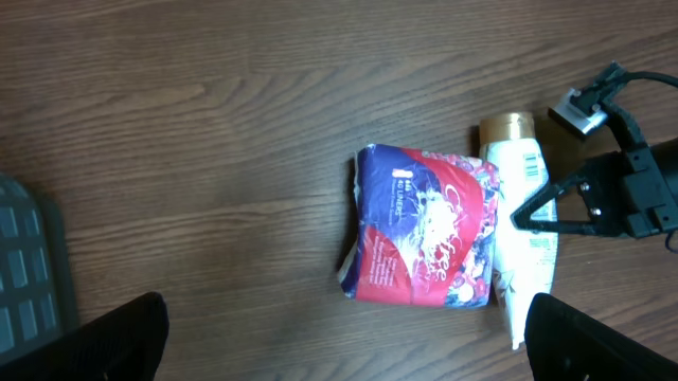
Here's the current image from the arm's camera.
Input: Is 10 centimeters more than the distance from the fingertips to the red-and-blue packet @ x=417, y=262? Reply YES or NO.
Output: NO
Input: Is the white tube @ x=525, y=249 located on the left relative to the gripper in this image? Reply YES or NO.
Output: NO
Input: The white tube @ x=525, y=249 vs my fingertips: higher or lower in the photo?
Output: higher
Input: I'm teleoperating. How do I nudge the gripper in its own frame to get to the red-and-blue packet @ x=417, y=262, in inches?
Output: right by 2.4 inches, down by 4.1 inches, forward by 6.1 inches
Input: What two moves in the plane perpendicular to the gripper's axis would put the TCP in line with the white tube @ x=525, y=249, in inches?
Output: right by 6.6 inches, down by 4.4 inches
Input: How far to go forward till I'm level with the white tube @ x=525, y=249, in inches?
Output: ~7.3 inches
